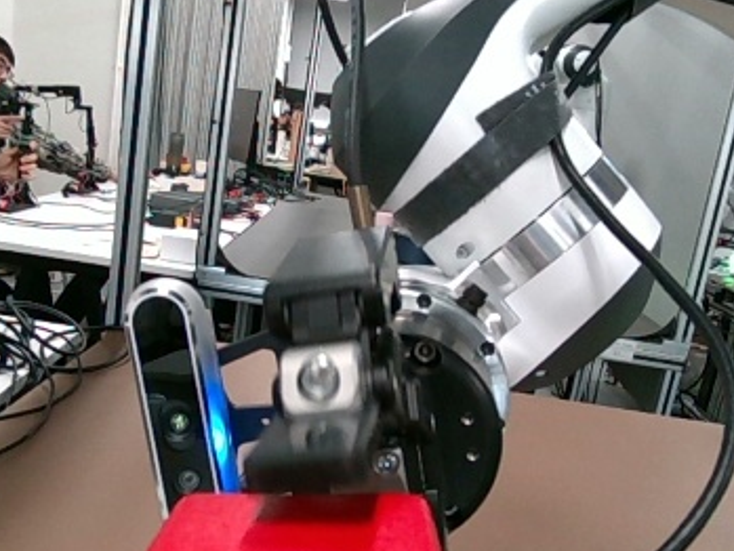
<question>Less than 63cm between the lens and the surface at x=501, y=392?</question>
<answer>Yes</answer>
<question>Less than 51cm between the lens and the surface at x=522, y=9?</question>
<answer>Yes</answer>
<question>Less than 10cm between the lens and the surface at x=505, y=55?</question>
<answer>No</answer>
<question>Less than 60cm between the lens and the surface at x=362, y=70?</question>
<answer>Yes</answer>
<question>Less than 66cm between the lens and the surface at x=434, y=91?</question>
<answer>Yes</answer>
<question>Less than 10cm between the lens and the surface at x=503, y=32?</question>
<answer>No</answer>
